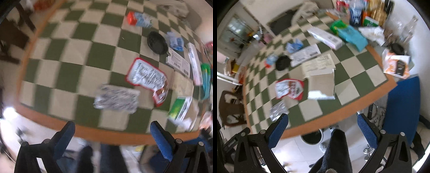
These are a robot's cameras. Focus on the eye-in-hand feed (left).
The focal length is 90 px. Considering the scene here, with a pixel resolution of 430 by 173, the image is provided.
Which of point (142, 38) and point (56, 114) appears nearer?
point (56, 114)

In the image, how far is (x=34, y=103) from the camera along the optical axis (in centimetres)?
21.8

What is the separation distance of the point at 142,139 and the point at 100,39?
1.100 feet

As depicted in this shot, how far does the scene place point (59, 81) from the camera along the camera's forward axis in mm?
232

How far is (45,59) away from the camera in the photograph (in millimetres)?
232

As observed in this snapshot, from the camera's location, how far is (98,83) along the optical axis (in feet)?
0.791

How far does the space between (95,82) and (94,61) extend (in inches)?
2.22

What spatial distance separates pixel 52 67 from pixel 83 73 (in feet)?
0.320

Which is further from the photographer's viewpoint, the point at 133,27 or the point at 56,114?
the point at 133,27

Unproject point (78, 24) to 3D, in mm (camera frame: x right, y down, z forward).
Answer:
(-96, -213, 250)

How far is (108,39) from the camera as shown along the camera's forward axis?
253 millimetres

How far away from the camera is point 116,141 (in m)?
0.232

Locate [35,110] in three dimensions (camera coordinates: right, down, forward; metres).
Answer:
(-0.227, 0.068, 0.217)

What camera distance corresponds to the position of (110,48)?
0.826 feet

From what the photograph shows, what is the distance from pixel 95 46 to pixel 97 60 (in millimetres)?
45

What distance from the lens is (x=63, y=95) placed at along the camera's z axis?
9.08 inches

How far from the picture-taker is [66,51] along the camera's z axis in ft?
0.785

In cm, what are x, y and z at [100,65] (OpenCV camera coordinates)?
(-1.7, -5.8, 24.5)

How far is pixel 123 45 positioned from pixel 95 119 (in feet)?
0.748

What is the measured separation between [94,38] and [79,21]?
10.4 centimetres
